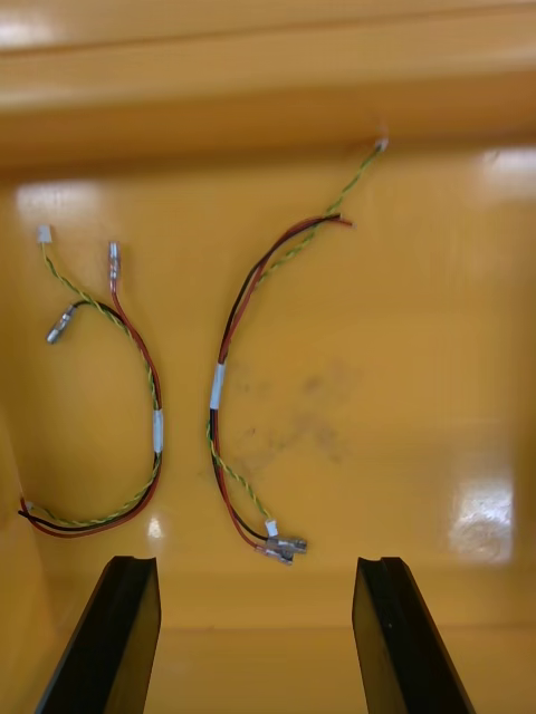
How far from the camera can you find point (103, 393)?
0.225 meters

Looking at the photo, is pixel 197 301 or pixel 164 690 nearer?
pixel 197 301

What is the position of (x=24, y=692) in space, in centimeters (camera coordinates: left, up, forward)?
(12.6, -18.1, 23.5)

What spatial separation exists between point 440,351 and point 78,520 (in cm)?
21.4

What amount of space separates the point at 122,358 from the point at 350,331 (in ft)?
0.369

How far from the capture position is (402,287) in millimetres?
206

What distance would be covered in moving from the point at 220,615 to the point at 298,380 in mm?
156

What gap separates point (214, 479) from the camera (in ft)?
0.777

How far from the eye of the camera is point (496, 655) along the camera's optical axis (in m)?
0.245

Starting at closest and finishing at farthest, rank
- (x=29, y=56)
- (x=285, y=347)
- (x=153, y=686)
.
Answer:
(x=29, y=56), (x=285, y=347), (x=153, y=686)

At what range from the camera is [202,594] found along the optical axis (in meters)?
0.259

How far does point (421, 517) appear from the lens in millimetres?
240

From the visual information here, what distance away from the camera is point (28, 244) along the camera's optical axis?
0.672 feet

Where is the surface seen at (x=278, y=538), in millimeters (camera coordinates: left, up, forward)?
(-11, -101, 245)

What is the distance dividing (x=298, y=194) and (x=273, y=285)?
0.137ft

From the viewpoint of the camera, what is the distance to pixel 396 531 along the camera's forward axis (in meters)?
0.243

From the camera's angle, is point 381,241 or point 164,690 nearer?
point 381,241

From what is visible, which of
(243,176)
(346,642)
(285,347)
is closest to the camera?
(243,176)

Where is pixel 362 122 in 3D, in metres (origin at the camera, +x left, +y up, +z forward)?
(-0.038, 0.087, 0.162)

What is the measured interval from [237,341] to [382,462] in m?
0.099

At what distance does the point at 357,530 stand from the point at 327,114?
205 mm

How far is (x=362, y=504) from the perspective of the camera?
239 mm

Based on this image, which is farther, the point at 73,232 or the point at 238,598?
the point at 238,598
